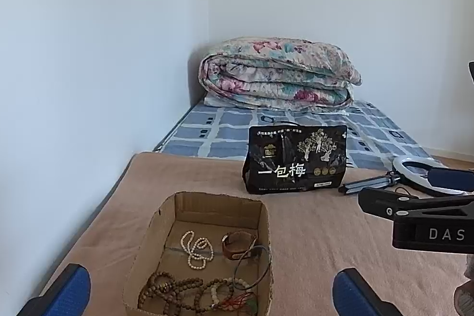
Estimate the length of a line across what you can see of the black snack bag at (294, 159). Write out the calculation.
Actual span ≈ 14.9 cm
Endpoints: (294, 124), (294, 191)
Span in pixels = 191 - 124 = 67 px
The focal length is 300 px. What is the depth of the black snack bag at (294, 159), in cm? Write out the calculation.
Distance from the camera = focal length · actual span / span in pixels = 300 · 14.9 / 67 = 66.7 cm
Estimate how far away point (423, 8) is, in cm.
125.2
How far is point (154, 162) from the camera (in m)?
0.750
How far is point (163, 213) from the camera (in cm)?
48.7
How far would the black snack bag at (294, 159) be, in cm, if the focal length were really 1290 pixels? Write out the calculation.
Distance from the camera = focal length · actual span / span in pixels = 1290 · 14.9 / 67 = 286.9 cm
